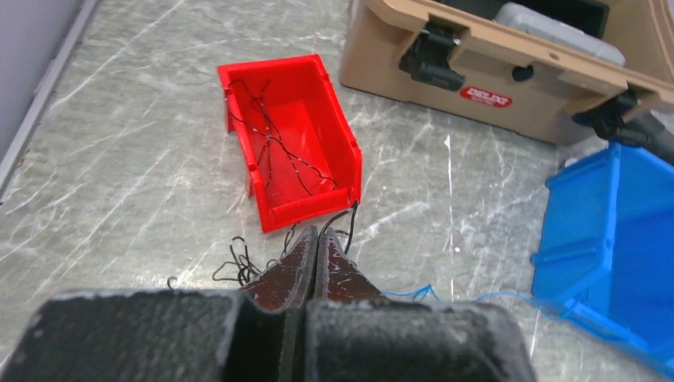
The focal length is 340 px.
Check which of the red bin at column 311, row 208 and pixel column 190, row 40 is farther from the camera.
Options: pixel column 190, row 40 | the red bin at column 311, row 208
Answer: pixel column 190, row 40
Tell me how far into the scene pixel column 640, row 343 sits, measured from the camera.
Options: 0.240 meters | 0.418 meters | 0.138 meters | 0.079 meters
Answer: 0.418 meters
From the camera, how far is pixel column 639, row 80?
Options: 0.401 meters | 0.103 meters | 0.203 meters
Answer: 0.401 meters
how far is the red bin at column 311, row 208 from pixel column 190, row 40 in real life
Options: 0.195 meters | 0.289 meters | 0.088 meters | 0.131 meters
Answer: 0.289 meters
Let me know the depth of pixel column 98, row 193.
Options: 0.364 meters | 0.637 meters
Answer: 0.364 meters
